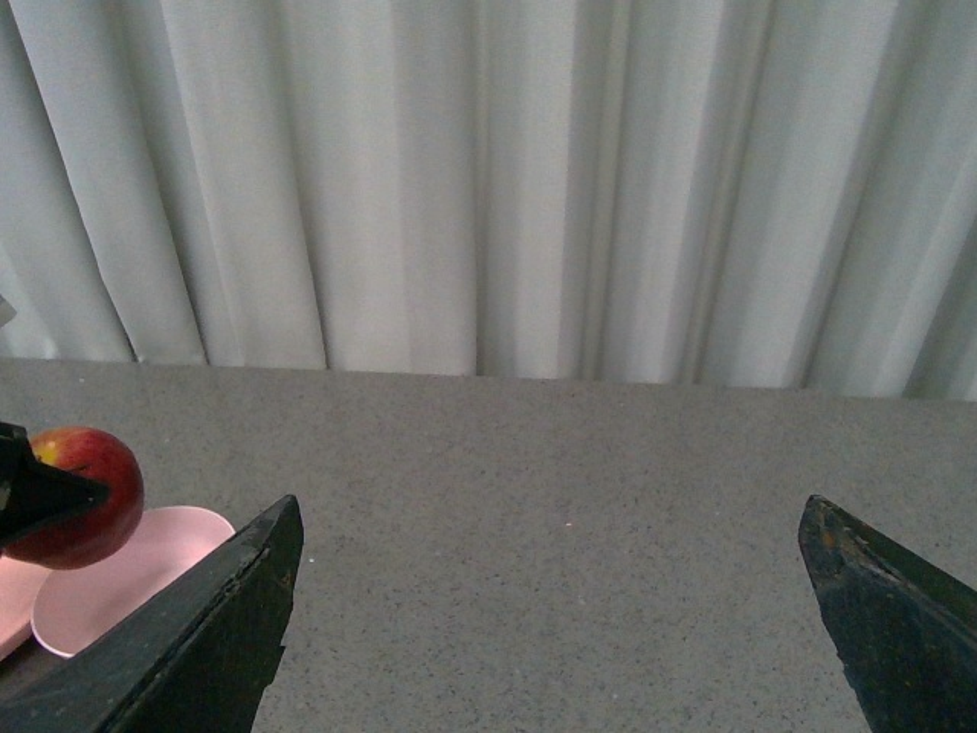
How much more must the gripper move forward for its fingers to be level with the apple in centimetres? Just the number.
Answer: 15.6
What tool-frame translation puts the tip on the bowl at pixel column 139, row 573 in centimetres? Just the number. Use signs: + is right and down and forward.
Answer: -25.7, 26.7, 22.2
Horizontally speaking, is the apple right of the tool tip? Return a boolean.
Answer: false
